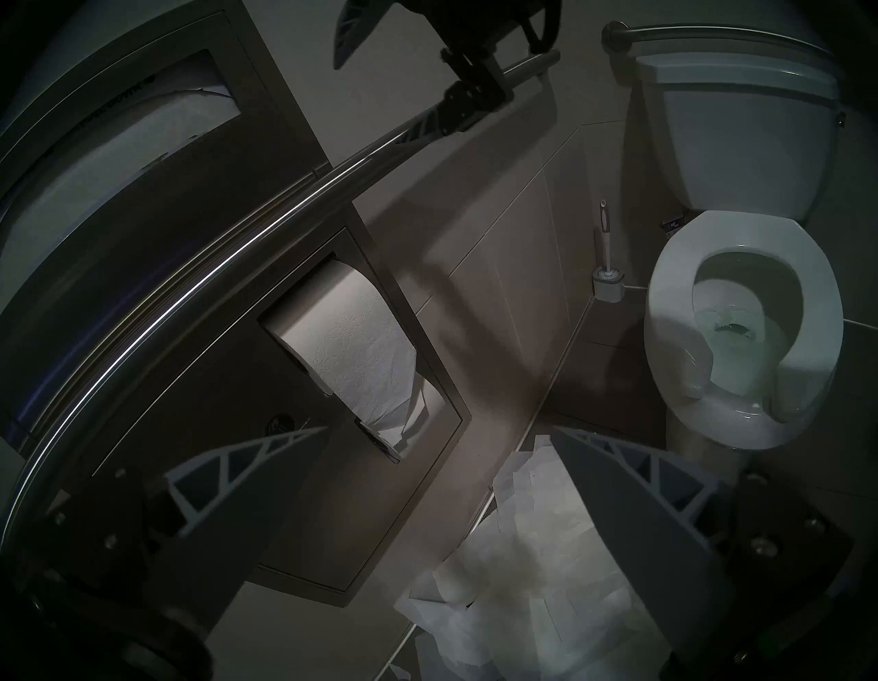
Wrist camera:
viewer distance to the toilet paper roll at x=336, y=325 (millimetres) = 376
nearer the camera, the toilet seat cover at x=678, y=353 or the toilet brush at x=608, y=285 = toilet seat cover
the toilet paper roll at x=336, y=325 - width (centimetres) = 12.5
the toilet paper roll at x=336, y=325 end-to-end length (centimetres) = 22.1
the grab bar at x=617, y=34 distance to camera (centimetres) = 65.0
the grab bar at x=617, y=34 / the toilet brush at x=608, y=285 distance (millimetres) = 802
